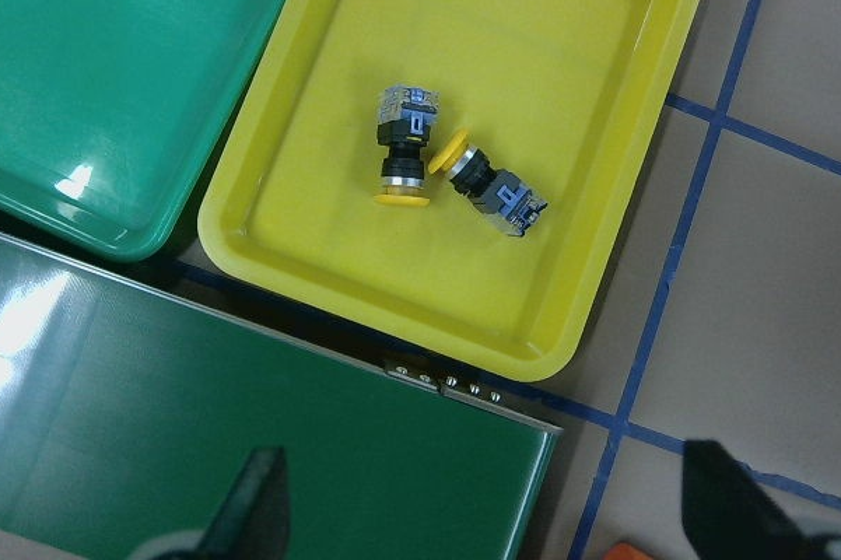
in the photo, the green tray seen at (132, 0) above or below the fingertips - above
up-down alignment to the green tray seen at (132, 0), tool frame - 17.8 cm up
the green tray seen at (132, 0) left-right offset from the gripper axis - 21.9 cm to the left
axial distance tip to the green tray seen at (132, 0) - 30.7 cm
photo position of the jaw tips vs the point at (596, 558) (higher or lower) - higher
